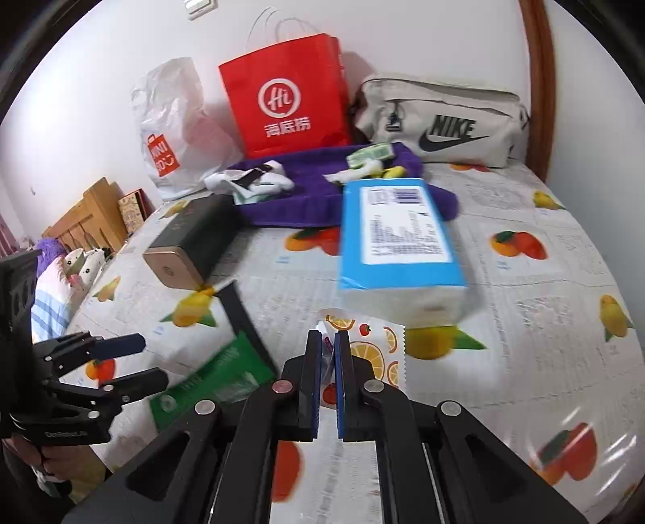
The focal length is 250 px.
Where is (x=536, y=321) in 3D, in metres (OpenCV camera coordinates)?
(0.191, 0.043, 0.164)

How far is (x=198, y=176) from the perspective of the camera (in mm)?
468

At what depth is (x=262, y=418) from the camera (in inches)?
2.43

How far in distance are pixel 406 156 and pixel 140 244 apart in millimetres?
530

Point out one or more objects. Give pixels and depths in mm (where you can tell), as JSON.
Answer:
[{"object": "purple towel", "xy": [323, 193]}, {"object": "blue rectangular tissue pack", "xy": [397, 242], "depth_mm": 182}]

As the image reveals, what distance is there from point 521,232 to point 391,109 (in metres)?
0.32

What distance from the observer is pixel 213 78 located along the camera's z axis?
0.44 metres

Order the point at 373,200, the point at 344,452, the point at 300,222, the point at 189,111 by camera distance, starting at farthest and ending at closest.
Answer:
1. the point at 189,111
2. the point at 300,222
3. the point at 373,200
4. the point at 344,452

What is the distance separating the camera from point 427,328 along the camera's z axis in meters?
0.19

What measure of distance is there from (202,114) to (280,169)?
0.825 feet

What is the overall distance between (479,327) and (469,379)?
4.9 centimetres

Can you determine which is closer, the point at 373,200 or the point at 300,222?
the point at 373,200

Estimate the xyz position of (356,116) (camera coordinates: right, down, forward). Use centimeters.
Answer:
(6.0, -32.5, 43.4)

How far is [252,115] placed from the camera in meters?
0.42

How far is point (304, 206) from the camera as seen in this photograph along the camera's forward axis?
297 millimetres

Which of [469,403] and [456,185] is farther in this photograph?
[456,185]

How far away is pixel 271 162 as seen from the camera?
424 millimetres

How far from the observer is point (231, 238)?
0.33 m
